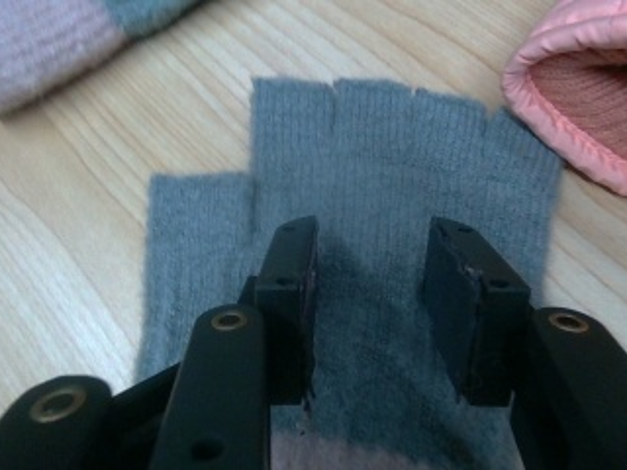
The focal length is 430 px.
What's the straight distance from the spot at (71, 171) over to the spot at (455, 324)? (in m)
About 0.121 m, straight-line.
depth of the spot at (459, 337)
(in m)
Approximately 0.076 m.
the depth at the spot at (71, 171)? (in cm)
13.4 cm from the camera.
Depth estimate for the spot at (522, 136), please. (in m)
Close to 0.120 m.
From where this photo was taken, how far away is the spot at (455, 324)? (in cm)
Looks like 7.7 cm.
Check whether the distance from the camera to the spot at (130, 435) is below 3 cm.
No.
